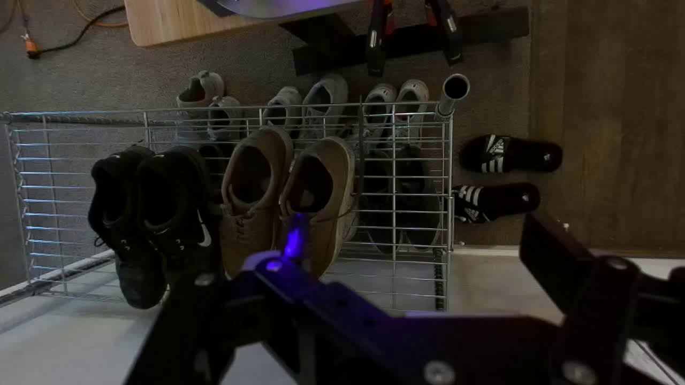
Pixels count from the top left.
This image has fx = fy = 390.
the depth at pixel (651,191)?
Approx. 123.8 cm
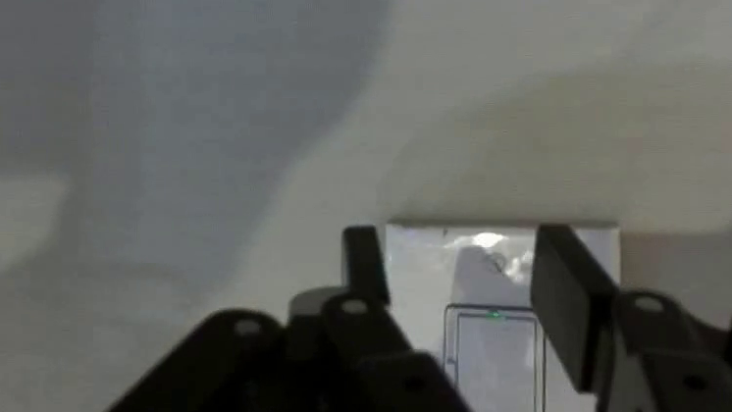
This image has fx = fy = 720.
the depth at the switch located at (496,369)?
Approx. 24.3 cm
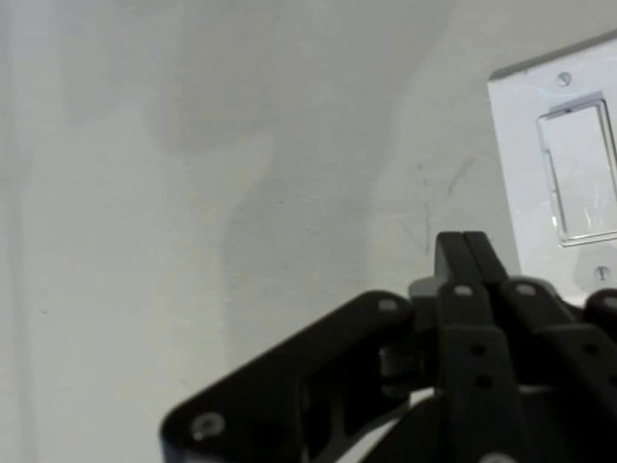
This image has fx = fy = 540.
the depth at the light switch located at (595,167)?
Approx. 24.4 cm
